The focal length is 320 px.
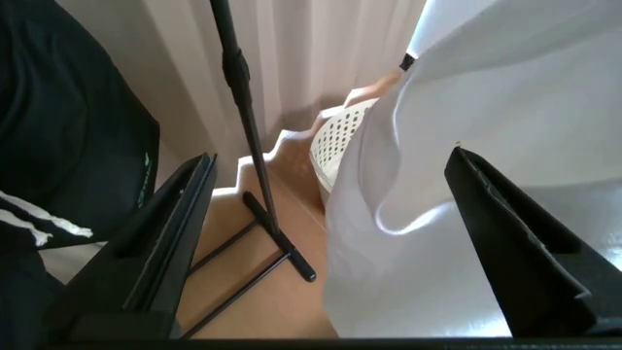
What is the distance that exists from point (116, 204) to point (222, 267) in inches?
27.31

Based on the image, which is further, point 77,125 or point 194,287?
point 194,287

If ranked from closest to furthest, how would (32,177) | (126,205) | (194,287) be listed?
(32,177), (126,205), (194,287)

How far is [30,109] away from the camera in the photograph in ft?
1.133

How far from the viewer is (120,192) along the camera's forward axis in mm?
457

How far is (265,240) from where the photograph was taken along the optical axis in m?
1.132

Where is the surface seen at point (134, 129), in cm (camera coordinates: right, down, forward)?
(-27.4, -7.2, 49.4)

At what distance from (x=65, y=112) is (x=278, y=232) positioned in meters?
0.797

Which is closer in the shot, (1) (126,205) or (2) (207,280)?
(1) (126,205)

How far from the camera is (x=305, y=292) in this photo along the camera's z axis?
1.052 metres

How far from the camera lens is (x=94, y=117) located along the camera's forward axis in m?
0.423

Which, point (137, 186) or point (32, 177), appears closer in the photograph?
point (32, 177)

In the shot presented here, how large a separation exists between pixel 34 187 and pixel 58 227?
0.052 meters

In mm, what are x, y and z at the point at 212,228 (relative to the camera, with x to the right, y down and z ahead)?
(-348, 194, 1143)

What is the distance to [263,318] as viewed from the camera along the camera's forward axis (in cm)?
101.1

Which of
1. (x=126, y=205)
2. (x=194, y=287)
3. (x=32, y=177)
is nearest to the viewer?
(x=32, y=177)

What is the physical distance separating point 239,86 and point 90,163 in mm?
224

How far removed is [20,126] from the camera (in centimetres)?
33.4

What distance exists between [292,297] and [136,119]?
769 millimetres

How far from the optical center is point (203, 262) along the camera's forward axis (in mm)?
1076

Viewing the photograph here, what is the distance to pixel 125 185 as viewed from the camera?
470 mm

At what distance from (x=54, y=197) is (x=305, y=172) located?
37.53 inches

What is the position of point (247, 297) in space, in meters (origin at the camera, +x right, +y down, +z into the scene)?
(-0.202, 0.407, 1.042)
